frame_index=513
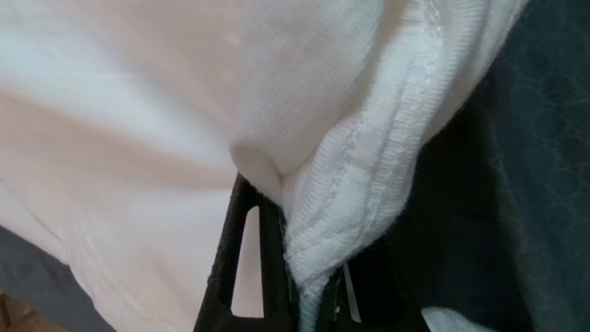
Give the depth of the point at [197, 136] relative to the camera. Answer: 0.165 metres
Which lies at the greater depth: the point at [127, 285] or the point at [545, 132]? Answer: the point at [127, 285]
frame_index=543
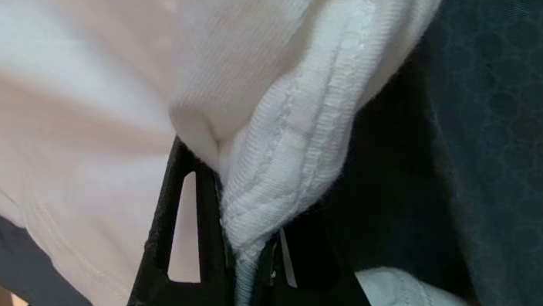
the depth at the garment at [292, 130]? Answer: 0.090 metres
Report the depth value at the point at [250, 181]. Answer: 0.093 metres
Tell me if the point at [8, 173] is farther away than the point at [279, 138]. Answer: yes
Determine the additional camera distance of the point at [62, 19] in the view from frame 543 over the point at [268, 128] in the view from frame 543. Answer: 0.067 metres
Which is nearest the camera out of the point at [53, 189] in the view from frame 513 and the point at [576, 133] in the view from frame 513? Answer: the point at [576, 133] in the view from frame 513
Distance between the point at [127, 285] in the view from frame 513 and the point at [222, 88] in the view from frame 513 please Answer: 0.092 metres
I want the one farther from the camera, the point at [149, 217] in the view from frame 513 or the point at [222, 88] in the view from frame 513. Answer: the point at [149, 217] in the view from frame 513
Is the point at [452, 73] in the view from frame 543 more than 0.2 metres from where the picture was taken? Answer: no
